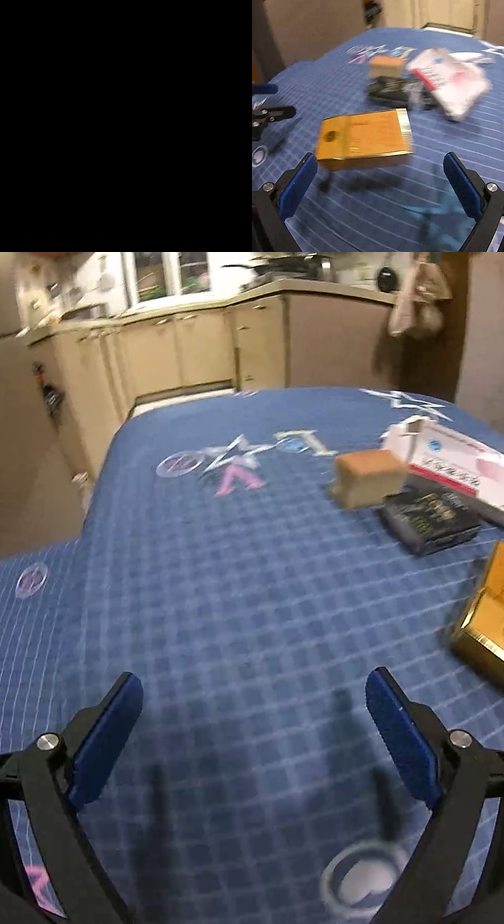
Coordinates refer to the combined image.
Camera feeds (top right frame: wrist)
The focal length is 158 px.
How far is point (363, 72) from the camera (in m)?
0.292
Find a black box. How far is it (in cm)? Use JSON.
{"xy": [394, 90], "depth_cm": 21.1}
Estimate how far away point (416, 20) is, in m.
1.829
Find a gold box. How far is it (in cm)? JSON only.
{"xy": [366, 136], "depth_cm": 15.2}
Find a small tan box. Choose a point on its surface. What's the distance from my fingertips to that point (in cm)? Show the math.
Where the fingertips would meet: pixel (383, 152), depth: about 12.9 cm
Small tan box: pixel (386, 66), depth: about 23.1 cm
Forward = object depth - fingertip depth = 23.1 - 12.9 = 10.2 cm
Right of the fingertips: about 0.6 cm
Down from the fingertips: about -10.0 cm
Distance = sqrt(forward^2 + right^2 + down^2) = sqrt(10.2^2 + 0.6^2 + (-10.0)^2) = 14.3 cm
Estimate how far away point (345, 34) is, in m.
0.797
